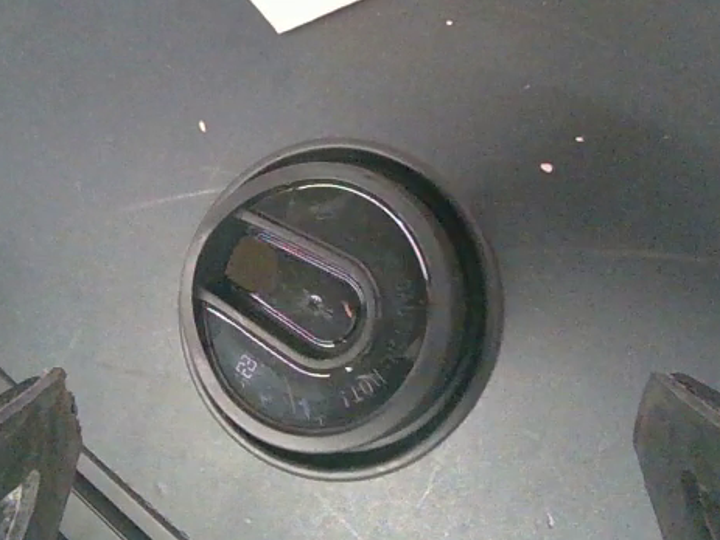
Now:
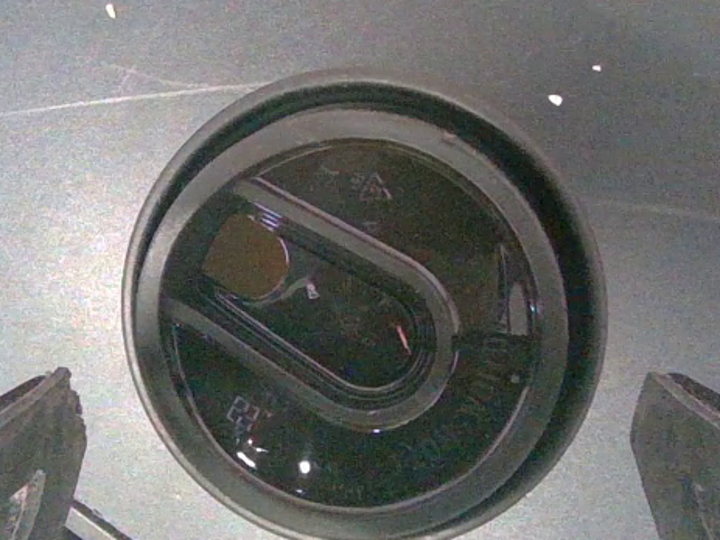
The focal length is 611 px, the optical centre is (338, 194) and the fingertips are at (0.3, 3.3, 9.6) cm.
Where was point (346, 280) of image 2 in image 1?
[313, 274]
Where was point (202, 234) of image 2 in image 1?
[223, 248]
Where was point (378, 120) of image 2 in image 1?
[326, 166]
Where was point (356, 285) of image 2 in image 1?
[319, 276]
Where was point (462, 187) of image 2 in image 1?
[378, 204]
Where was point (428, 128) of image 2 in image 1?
[358, 169]
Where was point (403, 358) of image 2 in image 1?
[349, 324]
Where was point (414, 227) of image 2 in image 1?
[352, 235]
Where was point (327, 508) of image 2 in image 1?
[301, 430]
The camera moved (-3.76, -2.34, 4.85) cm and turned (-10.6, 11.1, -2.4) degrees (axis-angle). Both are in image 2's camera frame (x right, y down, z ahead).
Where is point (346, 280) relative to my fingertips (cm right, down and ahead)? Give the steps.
Same point in image 1: (313, 274)
Lens distortion: small
Without the rotation = (313, 274) rotated by (10.6, -11.1, 2.4) degrees = (191, 157)
Parallax in x = 191 - 346 = -155 px
Pixels from centre = 191 - 338 = -147 px
Depth = (focal length * move right - pixels from centre * move ahead) / parallax = (611 * (-3.76) - (-147) * 4.85) / (-155) = (-2297.36 - (-712.95)) / (-155) = -1584.41 / (-155) = 10.2 cm
Right of the camera = (x - centre x) * depth / focal length = (346 - 338) * 10.2 / 611 = 0.1 cm
Down from the camera = (y - centre y) * depth / focal length = (280 - 194) * 10.2 / 611 = 1.4 cm
From the fingertips = (right, down, depth) - fingertips = (0.1, 1.4, 10.2) - (0.3, 3.3, 9.6) = (-0.2, -1.9, 0.6) cm
Between the fingers? maybe
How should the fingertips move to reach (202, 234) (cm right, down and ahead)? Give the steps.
Same point in image 1: (223, 248)
Lens distortion: small
Without the rotation = (223, 248) rotated by (10.6, -11.1, 2.4) degrees = (94, 126)
Parallax in x = 94 - 202 = -108 px
Pixels from centre = 94 - 338 = -244 px
Depth = (focal length * move right - pixels from centre * move ahead) / parallax = (611 * (-3.76) - (-244) * 4.85) / (-108) = (-2297.36 - (-1183.4)) / (-108) = -1113.96 / (-108) = 10.3 cm
Right of the camera = (x - centre x) * depth / focal length = (202 - 338) * 10.3 / 611 = -2.3 cm
Down from the camera = (y - centre y) * depth / focal length = (234 - 194) * 10.3 / 611 = 0.7 cm
From the fingertips = (right, down, depth) - fingertips = (-2.3, 0.7, 10.3) - (0.3, 3.3, 9.6) = (-2.6, -2.6, 0.7) cm
Between the fingers? no
